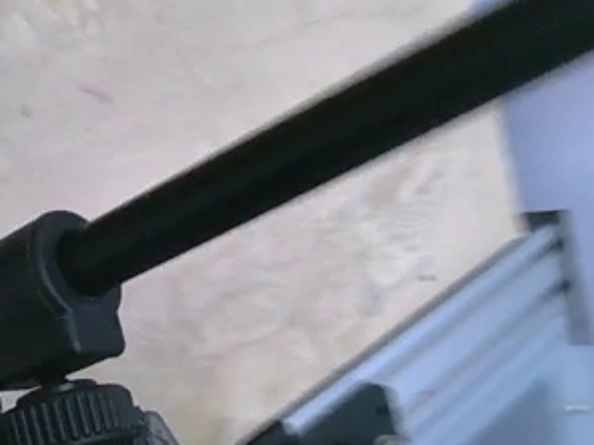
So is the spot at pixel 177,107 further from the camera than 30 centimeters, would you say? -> Yep
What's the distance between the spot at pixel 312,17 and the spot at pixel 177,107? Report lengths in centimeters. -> 10.3
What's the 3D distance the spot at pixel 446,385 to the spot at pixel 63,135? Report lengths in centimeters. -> 29.9
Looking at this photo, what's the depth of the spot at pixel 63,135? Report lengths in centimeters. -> 36.2
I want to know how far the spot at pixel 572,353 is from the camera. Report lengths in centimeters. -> 64.6
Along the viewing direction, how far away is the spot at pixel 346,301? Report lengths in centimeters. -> 49.2
